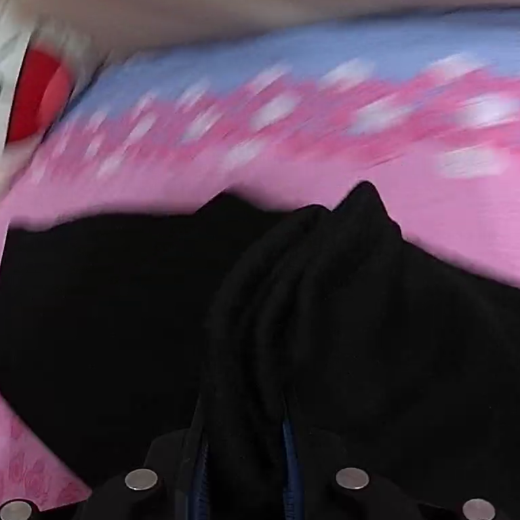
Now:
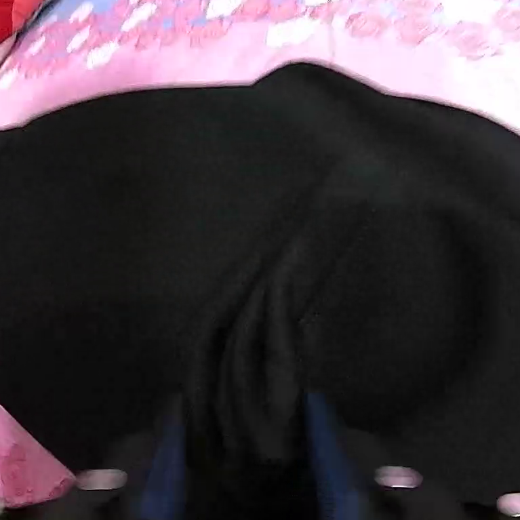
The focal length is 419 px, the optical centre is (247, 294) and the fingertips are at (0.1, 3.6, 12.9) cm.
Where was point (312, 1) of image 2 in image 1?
[266, 120]
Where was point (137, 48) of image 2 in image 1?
[138, 159]
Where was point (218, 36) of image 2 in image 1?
[193, 155]
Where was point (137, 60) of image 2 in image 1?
[137, 171]
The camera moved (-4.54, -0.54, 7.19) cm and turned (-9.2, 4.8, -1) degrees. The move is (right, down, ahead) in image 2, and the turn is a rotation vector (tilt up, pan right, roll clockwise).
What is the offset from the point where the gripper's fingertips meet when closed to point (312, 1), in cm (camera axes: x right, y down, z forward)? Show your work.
In image 1: (266, 120)
Lens distortion: too large to triangulate
Depth ~ 19.2 cm
Right of the camera ~ 3.7 cm
Down from the camera ~ -16.6 cm
From the fingertips = (right, down, depth) - fingertips = (3.7, -16.6, 19.2) - (0.1, 3.6, 12.9) = (3.6, -20.2, 6.3) cm
Between the fingers? no
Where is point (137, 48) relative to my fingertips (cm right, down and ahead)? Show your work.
In image 1: (138, 159)
Lens distortion: too large to triangulate
Depth ~ 23.3 cm
Right of the camera ~ -7.2 cm
Down from the camera ~ -16.1 cm
From the fingertips = (right, down, depth) - fingertips = (-7.2, -16.1, 23.3) - (0.1, 3.6, 12.9) = (-7.3, -19.7, 10.4) cm
Between the fingers? no
